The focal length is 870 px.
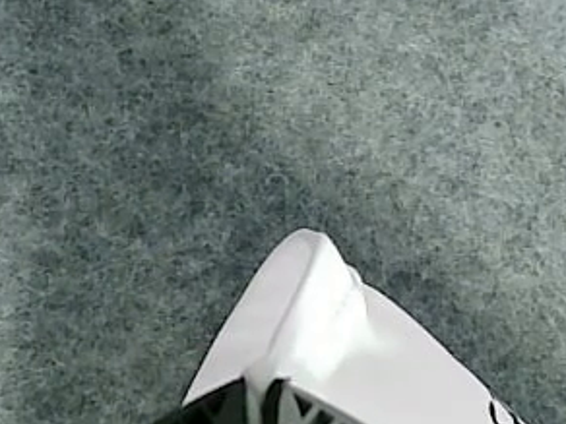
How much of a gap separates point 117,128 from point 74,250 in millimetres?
32

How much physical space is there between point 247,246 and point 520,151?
0.262ft

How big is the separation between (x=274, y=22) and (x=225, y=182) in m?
0.043

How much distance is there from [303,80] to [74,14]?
0.191 ft

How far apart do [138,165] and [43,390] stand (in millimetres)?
59

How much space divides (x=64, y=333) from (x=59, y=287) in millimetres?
11

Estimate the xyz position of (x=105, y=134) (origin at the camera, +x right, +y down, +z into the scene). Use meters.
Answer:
(-0.043, -0.019, 0.217)

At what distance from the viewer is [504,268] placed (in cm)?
23.7

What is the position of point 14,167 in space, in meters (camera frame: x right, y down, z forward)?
(-0.064, -0.010, 0.211)

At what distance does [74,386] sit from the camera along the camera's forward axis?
21.1 cm

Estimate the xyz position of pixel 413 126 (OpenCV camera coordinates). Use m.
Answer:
(0.035, -0.022, 0.233)

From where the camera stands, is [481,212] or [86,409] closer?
[86,409]

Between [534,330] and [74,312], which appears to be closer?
[74,312]

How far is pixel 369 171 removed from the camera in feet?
0.755

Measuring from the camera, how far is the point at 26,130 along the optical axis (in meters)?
0.213

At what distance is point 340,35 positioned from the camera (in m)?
0.230

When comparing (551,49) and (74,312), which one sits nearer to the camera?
(74,312)

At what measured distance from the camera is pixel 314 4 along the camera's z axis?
0.229 m

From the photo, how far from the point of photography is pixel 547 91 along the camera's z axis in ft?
0.794

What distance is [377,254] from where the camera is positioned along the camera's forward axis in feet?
0.753

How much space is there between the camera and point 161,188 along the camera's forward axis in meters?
0.218
